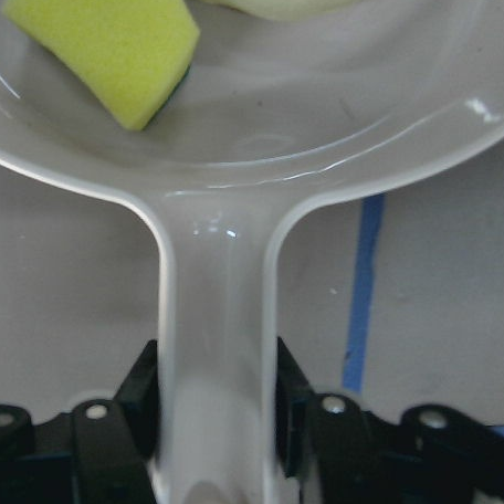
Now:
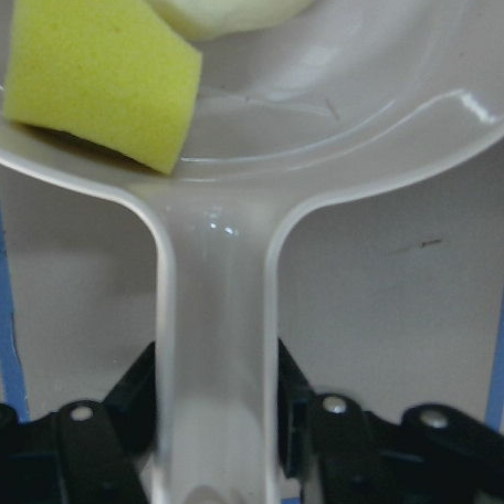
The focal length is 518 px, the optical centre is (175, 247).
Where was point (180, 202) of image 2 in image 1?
moved
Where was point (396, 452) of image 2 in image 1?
on the gripper
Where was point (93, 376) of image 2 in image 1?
[440, 287]
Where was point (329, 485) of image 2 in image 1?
on the gripper
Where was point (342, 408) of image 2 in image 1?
on the gripper
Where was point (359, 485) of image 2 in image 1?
on the gripper
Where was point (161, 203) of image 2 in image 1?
moved
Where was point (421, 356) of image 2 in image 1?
out of view
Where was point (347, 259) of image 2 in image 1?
out of view
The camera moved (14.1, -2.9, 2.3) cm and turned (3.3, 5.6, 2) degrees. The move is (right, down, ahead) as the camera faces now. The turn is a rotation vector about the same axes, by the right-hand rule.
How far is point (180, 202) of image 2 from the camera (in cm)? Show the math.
In image 1: it moved, so can't triangulate
Depth ≈ 14.6 cm
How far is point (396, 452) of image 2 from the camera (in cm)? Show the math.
In image 1: it moves with the camera, so can't triangulate
Depth ≈ 10.5 cm
